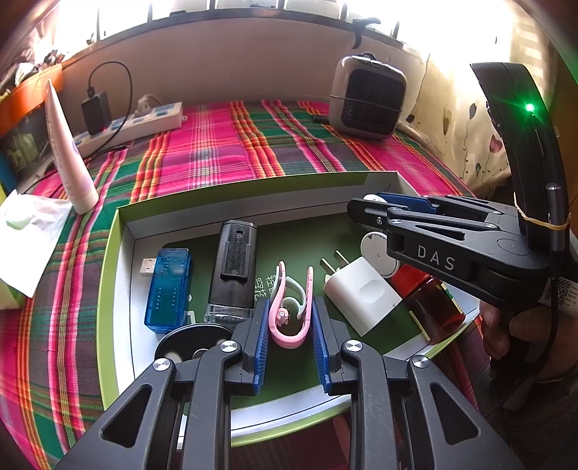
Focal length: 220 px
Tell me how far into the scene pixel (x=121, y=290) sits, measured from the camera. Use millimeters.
The depth is 109 mm.
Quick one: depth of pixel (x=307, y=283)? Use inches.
Pixel (x=307, y=283) sits about 5 in away.
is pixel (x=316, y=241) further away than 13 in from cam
no
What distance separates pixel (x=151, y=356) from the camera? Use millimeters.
It's roughly 100 mm from the lens.
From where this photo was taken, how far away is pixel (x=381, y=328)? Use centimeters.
That's 13 cm.
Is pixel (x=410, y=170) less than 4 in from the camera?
no
